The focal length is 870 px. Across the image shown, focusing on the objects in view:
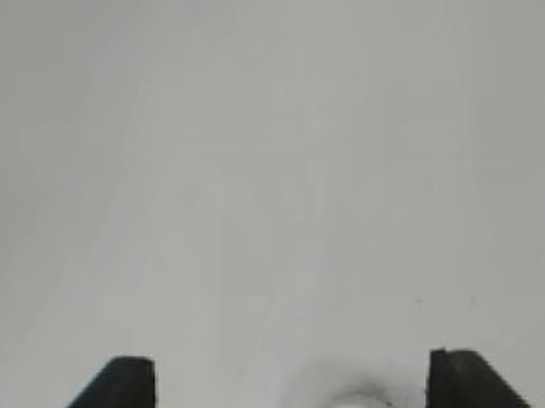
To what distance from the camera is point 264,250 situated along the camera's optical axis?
0.771 ft

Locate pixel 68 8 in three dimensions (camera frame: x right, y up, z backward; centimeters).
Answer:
(-5.7, 5.5, -25.0)

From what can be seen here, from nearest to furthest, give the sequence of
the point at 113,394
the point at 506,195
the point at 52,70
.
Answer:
the point at 113,394 < the point at 506,195 < the point at 52,70

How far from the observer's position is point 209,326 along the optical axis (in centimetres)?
23.7

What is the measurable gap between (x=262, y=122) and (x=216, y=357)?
6.5cm

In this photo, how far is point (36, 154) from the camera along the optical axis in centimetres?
25.0

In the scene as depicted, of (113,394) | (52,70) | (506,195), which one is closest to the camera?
(113,394)

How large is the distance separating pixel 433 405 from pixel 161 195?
14.5 cm

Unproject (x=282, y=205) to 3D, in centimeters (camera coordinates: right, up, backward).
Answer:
(0.3, 0.0, -23.4)

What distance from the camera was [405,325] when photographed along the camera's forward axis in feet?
0.74

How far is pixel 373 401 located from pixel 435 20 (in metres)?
0.10

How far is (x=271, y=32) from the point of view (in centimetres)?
23.7

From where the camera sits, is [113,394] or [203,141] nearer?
[113,394]

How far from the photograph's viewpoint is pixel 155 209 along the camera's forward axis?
24.2cm

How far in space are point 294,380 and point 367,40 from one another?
0.09 m

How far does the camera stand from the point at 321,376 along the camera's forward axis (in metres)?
0.23

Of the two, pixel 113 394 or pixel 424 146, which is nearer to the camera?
pixel 113 394

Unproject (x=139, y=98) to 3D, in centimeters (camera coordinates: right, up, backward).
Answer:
(-3.7, 2.9, -24.4)

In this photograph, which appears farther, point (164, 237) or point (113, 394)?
point (164, 237)

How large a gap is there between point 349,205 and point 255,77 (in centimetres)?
4.3

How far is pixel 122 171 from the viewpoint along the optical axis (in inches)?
9.63

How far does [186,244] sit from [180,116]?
35 mm

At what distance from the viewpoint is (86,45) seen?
0.25m
